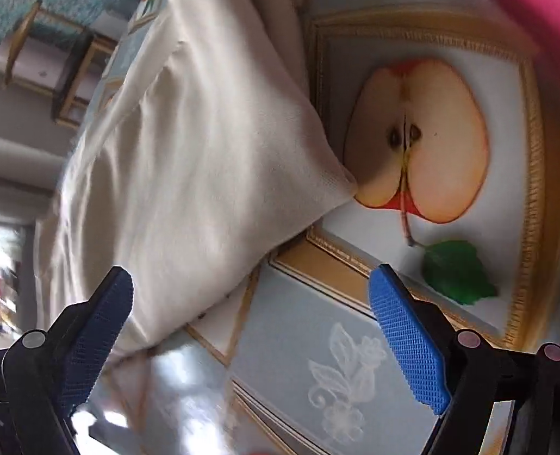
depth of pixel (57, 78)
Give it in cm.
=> 131 cm
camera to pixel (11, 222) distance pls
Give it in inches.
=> 48 in
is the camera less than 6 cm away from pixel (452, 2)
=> no
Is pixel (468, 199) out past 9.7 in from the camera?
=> no
